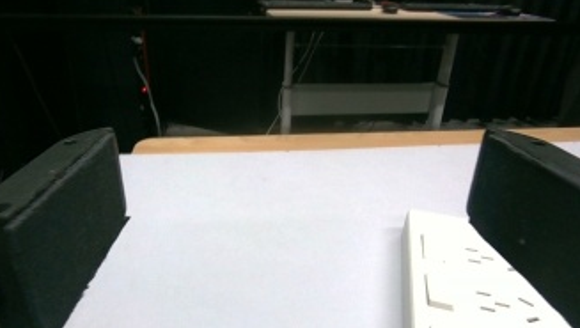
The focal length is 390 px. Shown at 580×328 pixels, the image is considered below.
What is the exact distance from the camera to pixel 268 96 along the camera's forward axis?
205.1 cm

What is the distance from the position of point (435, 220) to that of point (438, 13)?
139.0cm

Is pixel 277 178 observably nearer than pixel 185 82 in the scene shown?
Yes

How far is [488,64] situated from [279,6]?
4.952 feet

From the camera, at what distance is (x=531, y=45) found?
91.48 inches

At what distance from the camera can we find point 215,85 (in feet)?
6.647

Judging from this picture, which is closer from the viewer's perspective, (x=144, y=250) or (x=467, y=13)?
(x=144, y=250)

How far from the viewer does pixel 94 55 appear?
4.273 feet

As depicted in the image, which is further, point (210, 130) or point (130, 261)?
point (210, 130)

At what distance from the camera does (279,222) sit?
35.4 cm

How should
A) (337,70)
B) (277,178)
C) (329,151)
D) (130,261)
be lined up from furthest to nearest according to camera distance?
(337,70), (329,151), (277,178), (130,261)

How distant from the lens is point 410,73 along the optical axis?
2197 millimetres

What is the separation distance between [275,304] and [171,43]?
192.6cm

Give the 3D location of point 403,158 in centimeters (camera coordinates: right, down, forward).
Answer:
(14.2, -0.7, 49.5)

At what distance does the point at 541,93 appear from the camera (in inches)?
96.39

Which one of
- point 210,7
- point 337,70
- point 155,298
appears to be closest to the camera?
point 155,298

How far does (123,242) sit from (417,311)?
0.231 metres

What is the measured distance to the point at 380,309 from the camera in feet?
0.872

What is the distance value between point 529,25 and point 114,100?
1.424 metres

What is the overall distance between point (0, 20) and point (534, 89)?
2704 mm

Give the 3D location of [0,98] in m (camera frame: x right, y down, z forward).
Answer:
(-0.866, -0.197, 1.095)

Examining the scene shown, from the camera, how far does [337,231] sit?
345mm

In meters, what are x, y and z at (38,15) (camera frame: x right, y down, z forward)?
(-0.693, -0.410, 1.011)
